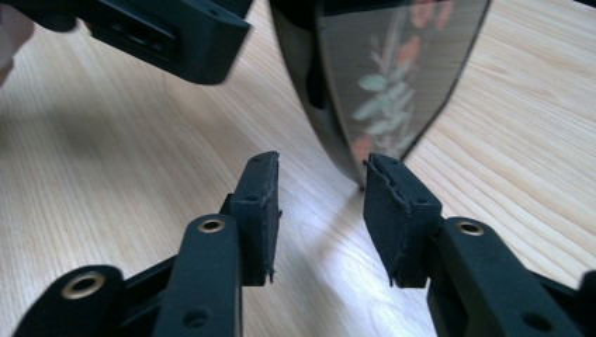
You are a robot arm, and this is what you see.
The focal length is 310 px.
Q1. What's the range from the camera to the point at column 86, row 41? A rough figure will do. Spell it out.
A1. Twenty-four centimetres

Q2. From where this photo was taken, how far away is the point at column 35, row 138? A rough figure will do. Spell it out.
A2. Seventeen centimetres

Q3. Give me the depth of the point at column 17, row 115. A rough figure will do. Spell it out.
A3. Eighteen centimetres

Q4. Estimate how far from the lens the point at column 266, row 122 is. A rough figure will do. Spell it out.
A4. Nineteen centimetres

Q5. Estimate how far from the lens the point at column 219, row 256 is. A rough figure will do. Spell it out.
A5. Six centimetres

Q6. Find the real distance, not the image one, between the point at column 17, row 115 and the point at column 416, row 257. A rough figure will do. Spell it out.
A6. Twenty-three centimetres

